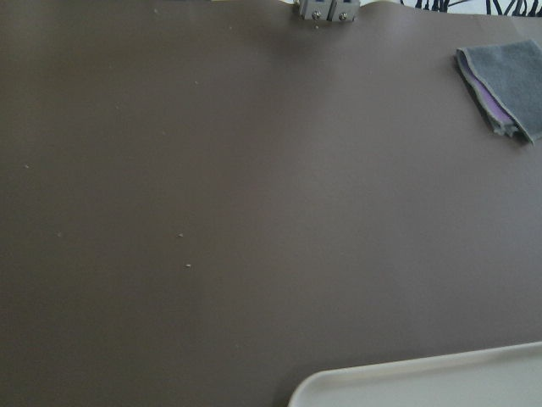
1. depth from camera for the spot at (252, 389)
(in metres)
0.28 m
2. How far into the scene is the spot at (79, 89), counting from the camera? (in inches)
14 in
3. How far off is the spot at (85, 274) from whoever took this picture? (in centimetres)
29 cm
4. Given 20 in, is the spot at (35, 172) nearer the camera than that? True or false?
True
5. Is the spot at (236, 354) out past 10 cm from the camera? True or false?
True
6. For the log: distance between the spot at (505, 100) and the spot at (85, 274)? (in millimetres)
462 mm
